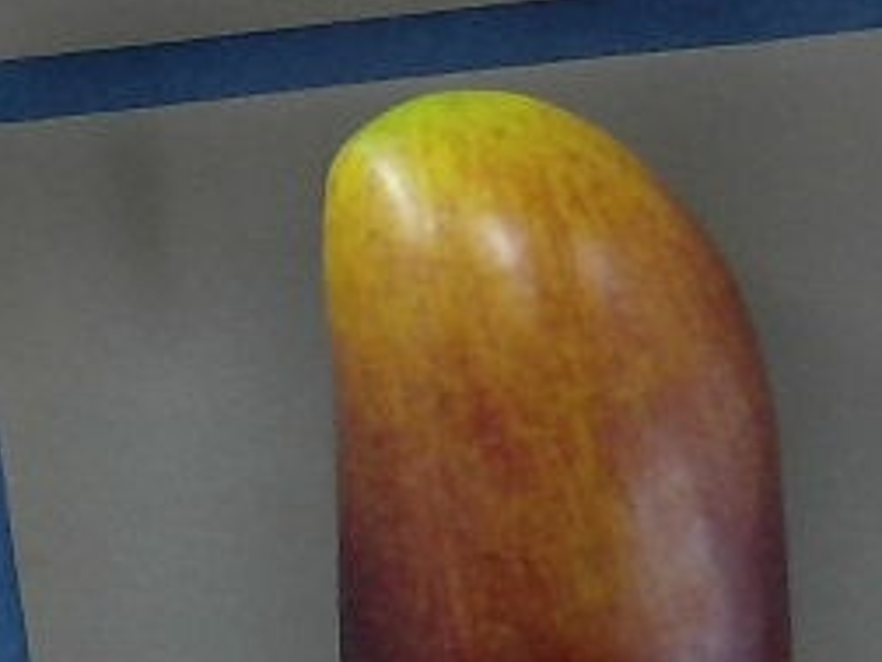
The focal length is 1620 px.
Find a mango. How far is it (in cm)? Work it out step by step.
Pixel: (558, 530)
Endpoints: (342, 537), (782, 516)
Size in pixels = sqrt((782 - 342)**2 + (537 - 516)**2) = 441 px
Real size ~ 5.8 cm
Depth = focal length * real size / size in pixels = 1620 * 5.8 / 441 = 21.3 cm
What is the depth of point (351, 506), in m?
0.217
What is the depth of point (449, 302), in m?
0.207
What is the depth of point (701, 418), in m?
0.208
